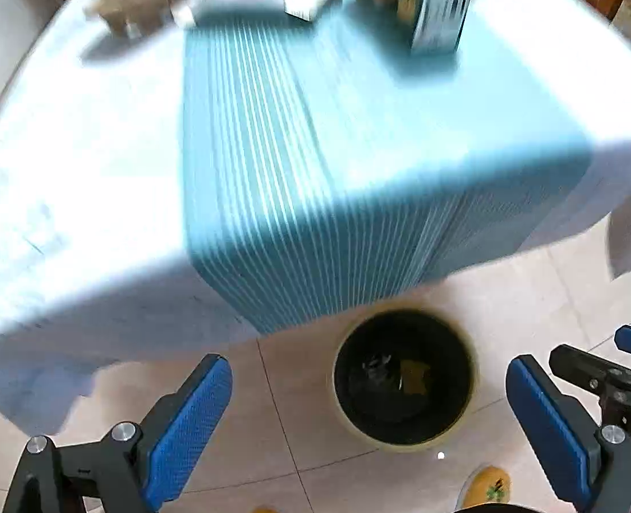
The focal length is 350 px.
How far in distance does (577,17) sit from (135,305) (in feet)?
1.39

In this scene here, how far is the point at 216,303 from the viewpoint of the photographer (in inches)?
6.66

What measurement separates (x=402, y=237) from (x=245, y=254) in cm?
7.5

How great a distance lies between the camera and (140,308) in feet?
0.50

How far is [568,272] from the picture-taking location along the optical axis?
0.75 meters

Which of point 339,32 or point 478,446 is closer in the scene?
point 339,32

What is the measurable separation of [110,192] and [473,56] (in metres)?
0.23

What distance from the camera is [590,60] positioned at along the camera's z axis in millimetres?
181

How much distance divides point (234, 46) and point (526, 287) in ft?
2.71

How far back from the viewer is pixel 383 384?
0.67 metres

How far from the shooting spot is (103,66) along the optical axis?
0.22 meters

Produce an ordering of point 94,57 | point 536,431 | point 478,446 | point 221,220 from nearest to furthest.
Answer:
point 536,431
point 221,220
point 94,57
point 478,446

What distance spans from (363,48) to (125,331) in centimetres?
20.9

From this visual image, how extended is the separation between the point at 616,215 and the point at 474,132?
320 mm

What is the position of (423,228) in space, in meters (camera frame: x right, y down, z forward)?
(0.052, -0.013, 0.165)

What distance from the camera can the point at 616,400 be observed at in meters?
0.10

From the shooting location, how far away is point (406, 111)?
16.3 centimetres

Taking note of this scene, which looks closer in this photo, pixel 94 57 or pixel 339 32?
pixel 339 32

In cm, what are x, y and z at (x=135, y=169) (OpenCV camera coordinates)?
(-9.6, -4.5, 16.5)

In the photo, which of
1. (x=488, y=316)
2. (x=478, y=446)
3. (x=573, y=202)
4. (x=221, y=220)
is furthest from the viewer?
(x=488, y=316)

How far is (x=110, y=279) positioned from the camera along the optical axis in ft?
0.47

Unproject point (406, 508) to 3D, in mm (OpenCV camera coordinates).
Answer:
(174, 541, 599)

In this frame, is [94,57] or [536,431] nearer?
[536,431]
